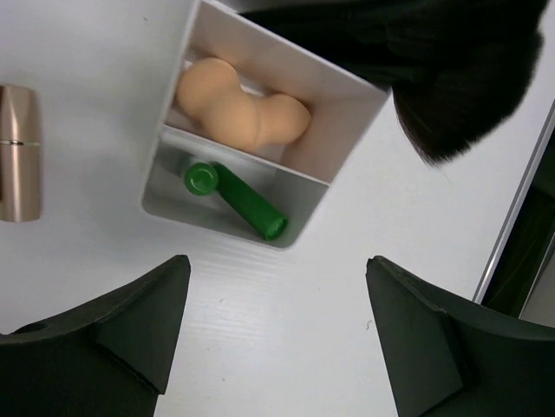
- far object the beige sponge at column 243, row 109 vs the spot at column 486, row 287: The spot at column 486, row 287
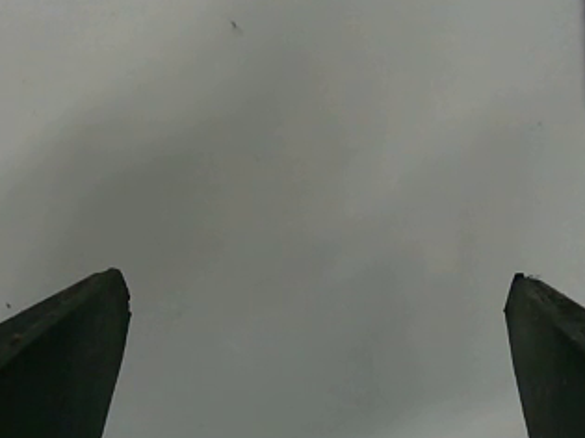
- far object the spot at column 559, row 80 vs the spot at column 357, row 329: The spot at column 357, row 329
